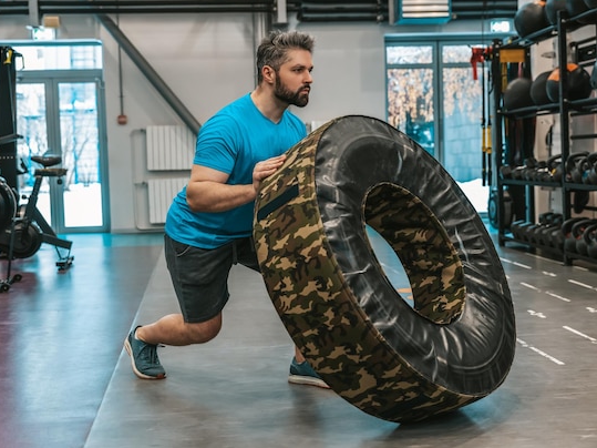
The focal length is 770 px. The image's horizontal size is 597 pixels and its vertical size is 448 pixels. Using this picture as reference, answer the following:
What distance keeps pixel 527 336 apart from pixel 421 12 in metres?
6.62

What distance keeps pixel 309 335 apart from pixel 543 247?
490cm

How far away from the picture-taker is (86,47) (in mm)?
10578

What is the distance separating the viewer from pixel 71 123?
10.7 meters

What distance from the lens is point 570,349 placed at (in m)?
3.53

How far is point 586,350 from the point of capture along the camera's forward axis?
11.5 ft

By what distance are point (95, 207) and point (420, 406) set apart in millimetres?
9179

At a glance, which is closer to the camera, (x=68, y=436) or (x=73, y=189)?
(x=68, y=436)

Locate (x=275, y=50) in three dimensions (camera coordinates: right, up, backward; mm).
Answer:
(-82, 612, -2699)

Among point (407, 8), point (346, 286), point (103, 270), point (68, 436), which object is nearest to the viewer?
point (346, 286)

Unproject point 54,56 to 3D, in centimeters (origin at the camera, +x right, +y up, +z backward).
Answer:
(-338, 232, -1052)

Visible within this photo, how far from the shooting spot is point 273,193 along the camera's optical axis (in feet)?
7.98

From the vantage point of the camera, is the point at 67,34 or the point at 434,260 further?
the point at 67,34

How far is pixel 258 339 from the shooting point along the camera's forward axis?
12.8 ft

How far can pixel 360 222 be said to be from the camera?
7.92 feet

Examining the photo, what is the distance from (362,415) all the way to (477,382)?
43 centimetres

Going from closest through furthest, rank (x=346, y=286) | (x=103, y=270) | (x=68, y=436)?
(x=346, y=286) → (x=68, y=436) → (x=103, y=270)

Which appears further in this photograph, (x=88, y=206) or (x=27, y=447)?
(x=88, y=206)

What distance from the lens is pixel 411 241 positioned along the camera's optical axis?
2863mm

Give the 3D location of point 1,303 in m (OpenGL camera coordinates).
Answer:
(-2.14, -0.57, -5.47)

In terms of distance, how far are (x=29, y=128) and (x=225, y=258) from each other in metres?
8.65

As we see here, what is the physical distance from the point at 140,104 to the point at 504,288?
836 cm

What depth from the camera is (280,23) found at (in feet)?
33.0
